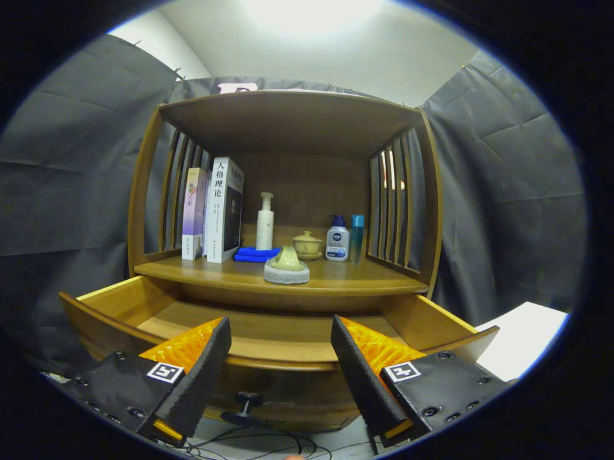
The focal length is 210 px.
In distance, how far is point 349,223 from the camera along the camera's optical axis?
0.664 metres

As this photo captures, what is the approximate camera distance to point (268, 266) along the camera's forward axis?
0.331 meters

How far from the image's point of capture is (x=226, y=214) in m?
0.454

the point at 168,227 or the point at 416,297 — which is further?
the point at 168,227

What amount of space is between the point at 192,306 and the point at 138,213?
0.836 feet

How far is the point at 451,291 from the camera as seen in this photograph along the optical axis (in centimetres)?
79.0

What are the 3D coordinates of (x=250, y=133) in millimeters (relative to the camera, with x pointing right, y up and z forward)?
(-143, 297, 490)

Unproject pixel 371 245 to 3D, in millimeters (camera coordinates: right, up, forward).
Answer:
(200, -52, 629)

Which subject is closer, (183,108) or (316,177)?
(183,108)

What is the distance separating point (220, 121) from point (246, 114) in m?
0.073

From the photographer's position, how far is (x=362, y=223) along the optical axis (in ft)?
1.819

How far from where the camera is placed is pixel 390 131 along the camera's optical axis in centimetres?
43.2

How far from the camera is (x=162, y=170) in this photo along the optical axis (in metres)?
0.793

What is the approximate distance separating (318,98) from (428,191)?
281mm

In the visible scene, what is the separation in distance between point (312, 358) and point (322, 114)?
0.525 m

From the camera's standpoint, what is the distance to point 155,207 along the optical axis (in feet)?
2.483

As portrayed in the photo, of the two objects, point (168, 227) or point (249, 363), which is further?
point (168, 227)
